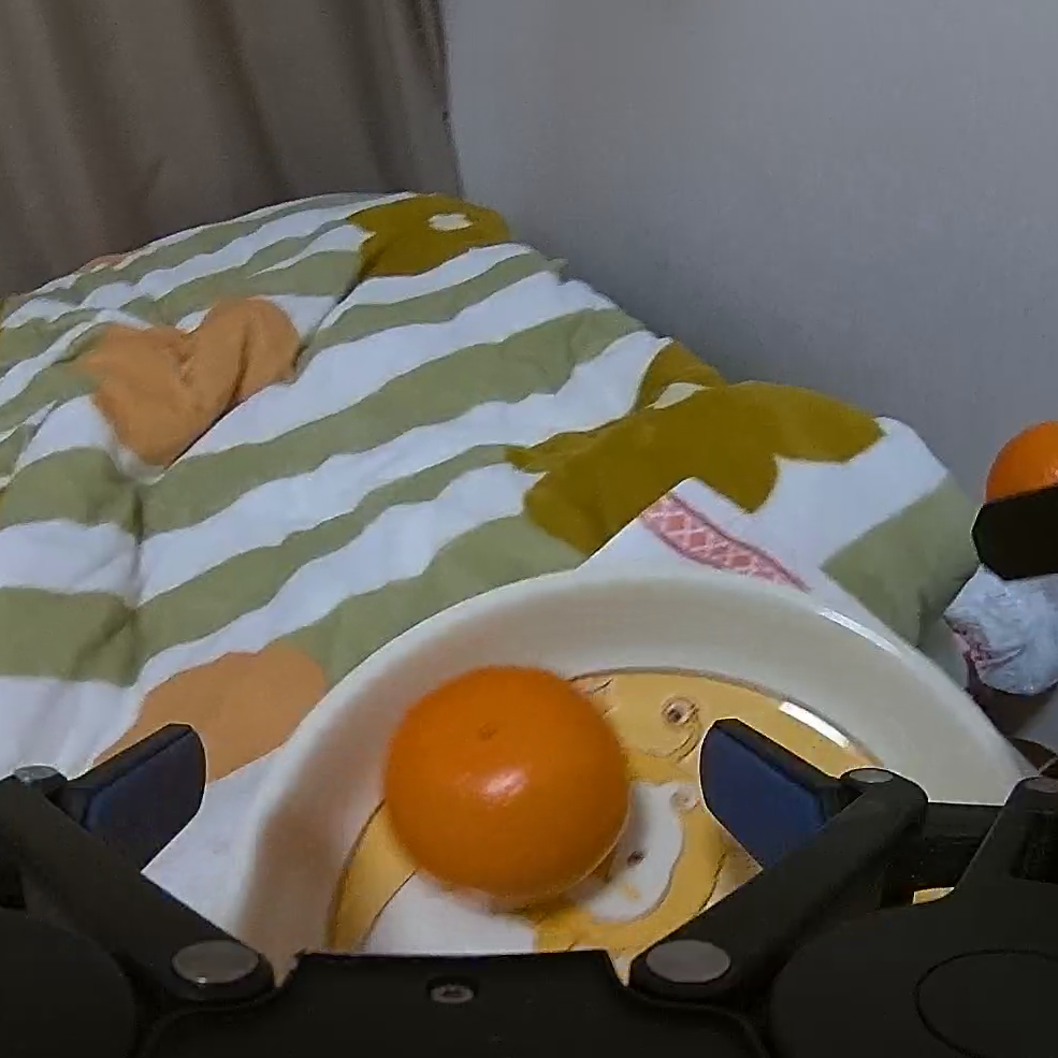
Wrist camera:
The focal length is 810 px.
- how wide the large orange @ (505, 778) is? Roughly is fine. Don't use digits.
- Fifty-five millimetres
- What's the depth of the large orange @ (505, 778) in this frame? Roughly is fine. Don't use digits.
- One hundred seventy millimetres
